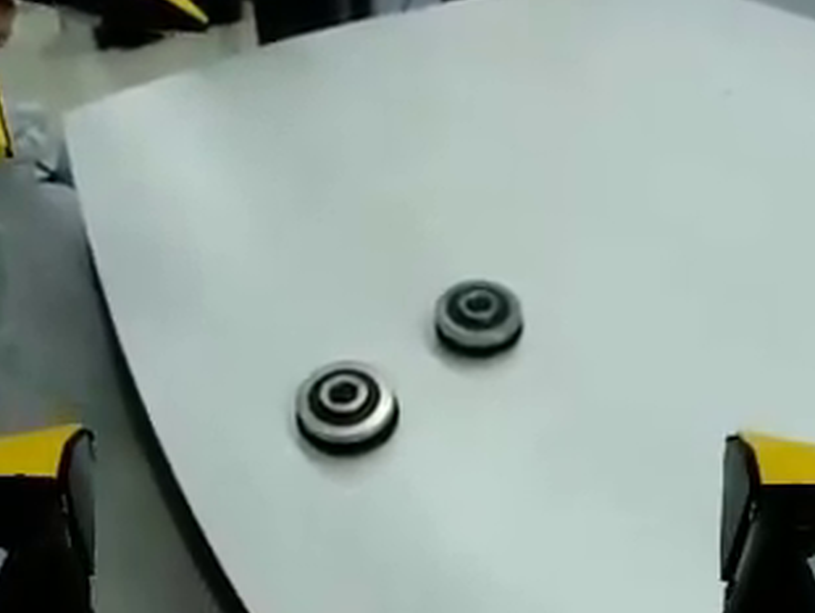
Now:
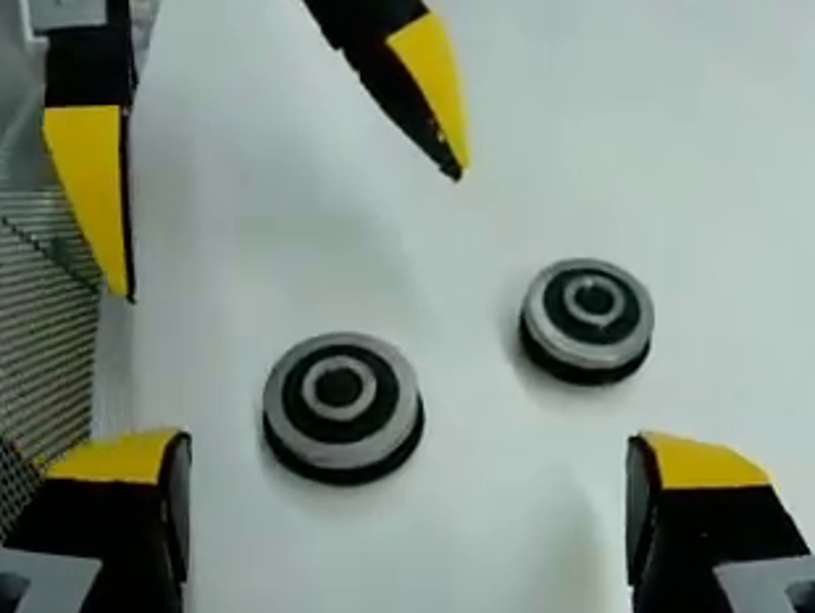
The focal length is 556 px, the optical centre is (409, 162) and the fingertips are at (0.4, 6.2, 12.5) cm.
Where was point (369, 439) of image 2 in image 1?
[369, 419]
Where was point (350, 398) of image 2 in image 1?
[352, 397]
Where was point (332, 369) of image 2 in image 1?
[337, 384]
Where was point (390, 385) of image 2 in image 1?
[373, 386]
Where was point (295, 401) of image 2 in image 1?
[318, 405]
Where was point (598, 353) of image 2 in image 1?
[489, 335]
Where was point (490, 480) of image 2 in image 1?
[445, 431]
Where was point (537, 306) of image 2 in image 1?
[444, 315]
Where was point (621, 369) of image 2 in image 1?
[506, 342]
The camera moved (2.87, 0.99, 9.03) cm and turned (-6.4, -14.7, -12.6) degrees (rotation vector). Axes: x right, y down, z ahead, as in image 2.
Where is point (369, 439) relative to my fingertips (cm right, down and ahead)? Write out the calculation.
In image 1: (369, 419)
Lens distortion: too large to triangulate
Depth by eye: about 12.6 cm
Right of the camera: about -1.0 cm
Down from the camera: about 6.9 cm
From the fingertips = (right, down, depth) - fingertips = (-1.0, 6.9, 12.6) - (0.4, 6.2, 12.5) = (-1.4, 0.7, 0.1) cm
Would the fingertips close on that exact spot? yes
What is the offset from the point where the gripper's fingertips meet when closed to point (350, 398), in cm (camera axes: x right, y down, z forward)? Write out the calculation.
In image 1: (352, 397)
Lens distortion: too large to triangulate
Depth by eye: about 13.4 cm
Right of the camera: about -1.5 cm
Down from the camera: about 6.1 cm
From the fingertips = (right, down, depth) - fingertips = (-1.5, 6.1, 13.4) - (0.4, 6.2, 12.5) = (-1.9, -0.1, 0.9) cm
Would the fingertips close on that exact spot? maybe
